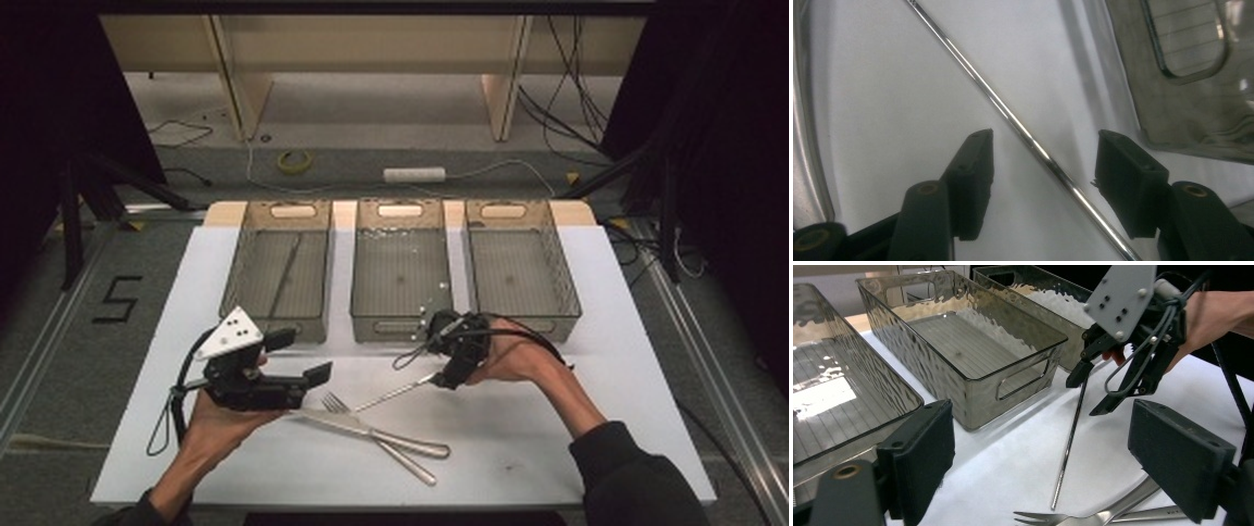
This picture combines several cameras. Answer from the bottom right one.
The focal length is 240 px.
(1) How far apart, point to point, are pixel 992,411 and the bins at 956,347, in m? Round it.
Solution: Roughly 0.16 metres.
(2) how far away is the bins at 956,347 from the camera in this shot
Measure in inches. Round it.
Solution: The depth is 15 inches.
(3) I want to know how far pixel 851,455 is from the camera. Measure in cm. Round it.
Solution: Estimated at 15 centimetres.
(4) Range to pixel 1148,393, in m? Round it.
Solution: Depth: 0.23 metres.
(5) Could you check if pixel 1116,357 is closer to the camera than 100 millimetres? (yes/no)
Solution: No
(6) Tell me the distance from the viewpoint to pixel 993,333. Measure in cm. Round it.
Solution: Estimated at 40 centimetres.
